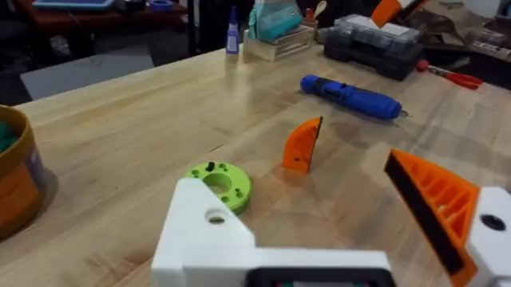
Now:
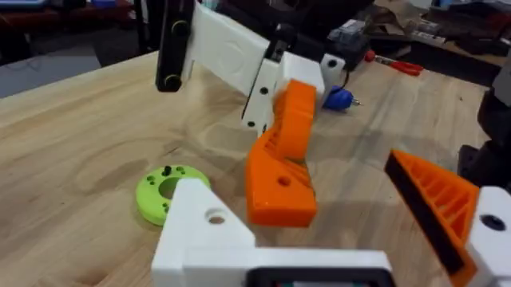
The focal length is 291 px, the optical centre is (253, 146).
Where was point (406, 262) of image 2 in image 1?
out of view
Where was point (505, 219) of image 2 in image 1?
on the gripper
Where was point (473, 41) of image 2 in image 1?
out of view
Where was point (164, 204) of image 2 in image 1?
hidden
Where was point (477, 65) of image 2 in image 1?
out of view
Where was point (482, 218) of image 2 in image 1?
on the gripper
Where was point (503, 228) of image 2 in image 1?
on the gripper
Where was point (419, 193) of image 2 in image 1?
on the gripper
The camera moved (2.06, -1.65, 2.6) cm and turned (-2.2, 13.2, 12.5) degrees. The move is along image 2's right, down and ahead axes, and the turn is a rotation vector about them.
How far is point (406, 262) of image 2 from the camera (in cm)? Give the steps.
In image 1: out of view, so can't triangulate
Estimated depth ≈ 33.3 cm
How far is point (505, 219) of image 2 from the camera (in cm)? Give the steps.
In image 1: it moves with the camera, so can't triangulate
Estimated depth ≈ 10.9 cm
